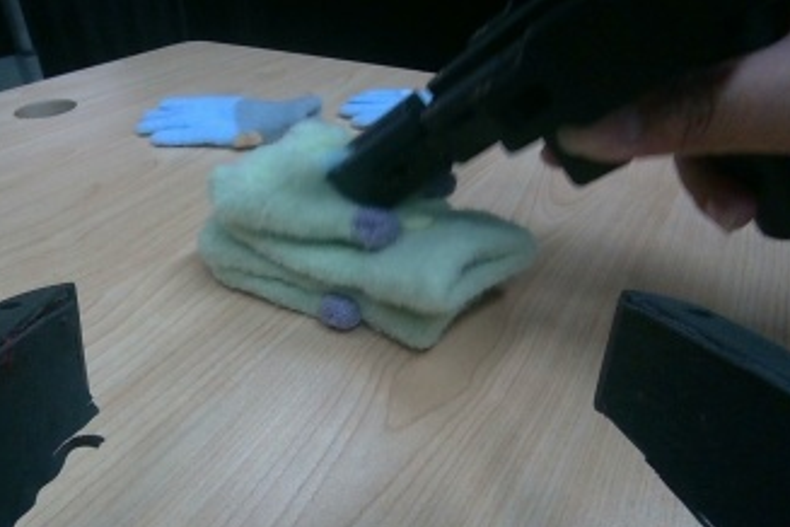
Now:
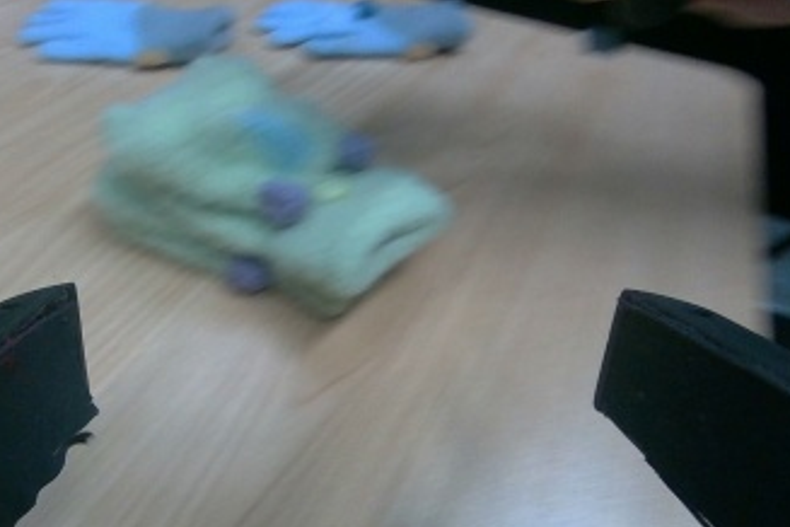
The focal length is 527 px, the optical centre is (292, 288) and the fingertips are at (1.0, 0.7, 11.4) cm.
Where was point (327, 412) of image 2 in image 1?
[423, 437]
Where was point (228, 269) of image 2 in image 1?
[322, 306]
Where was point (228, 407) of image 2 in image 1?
[324, 430]
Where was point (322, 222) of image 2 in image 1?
[411, 245]
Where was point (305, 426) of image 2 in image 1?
[401, 450]
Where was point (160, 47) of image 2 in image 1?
[258, 129]
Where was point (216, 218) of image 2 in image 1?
[311, 253]
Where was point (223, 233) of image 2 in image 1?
[319, 266]
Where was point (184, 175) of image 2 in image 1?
[281, 214]
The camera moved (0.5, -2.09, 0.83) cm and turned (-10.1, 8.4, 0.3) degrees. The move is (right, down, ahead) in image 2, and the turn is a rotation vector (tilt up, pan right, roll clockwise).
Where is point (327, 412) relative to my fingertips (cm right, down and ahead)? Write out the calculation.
Match in image 1: (423, 437)
Lens distortion: small
With the camera's turn undone = (423, 437) rotated by (10.1, -8.4, -0.3) degrees = (341, 338)
Disparity in y = 338 - 412 = -74 px
Pixels from centre = 338 - 288 = 50 px
Depth = (focal length * move down - pixels from centre * move ahead) / disparity = (527 * (-2.09) - 50 * 0.83) / (-74) = (-1101.43 - 41.5) / (-74) = -1142.93 / (-74) = 15.4 cm
Right of the camera = (x - centre x) * depth / focal length = (327 - 292) * 15.4 / 527 = 1.0 cm
Down from the camera = (y - centre y) * depth / focal length = (412 - 288) * 15.4 / 527 = 3.6 cm
Offset = (right, down, depth) - fingertips = (1.0, 3.6, 15.4) - (1.0, 0.7, 11.4) = (0.0, 2.9, 4.0) cm
Between the fingers? no
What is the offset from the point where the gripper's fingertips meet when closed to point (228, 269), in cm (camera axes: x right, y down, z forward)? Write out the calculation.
Match in image 1: (322, 306)
Lens distortion: small
With the camera's turn undone = (322, 306) rotated by (10.1, -8.4, -0.3) degrees = (244, 212)
Disparity in y = 212 - 269 = -57 px
Pixels from centre = 212 - 288 = -76 px
Depth = (focal length * move down - pixels from centre * move ahead) / disparity = (527 * (-2.09) - (-76) * 0.83) / (-57) = (-1101.43 - (-63.08)) / (-57) = -1038.35 / (-57) = 18.2 cm
Right of the camera = (x - centre x) * depth / focal length = (228 - 292) * 18.2 / 527 = -2.2 cm
Down from the camera = (y - centre y) * depth / focal length = (269 - 288) * 18.2 / 527 = -0.7 cm
Offset = (right, down, depth) - fingertips = (-2.2, -0.7, 18.2) - (1.0, 0.7, 11.4) = (-3.2, -1.4, 6.8) cm
Between the fingers? no
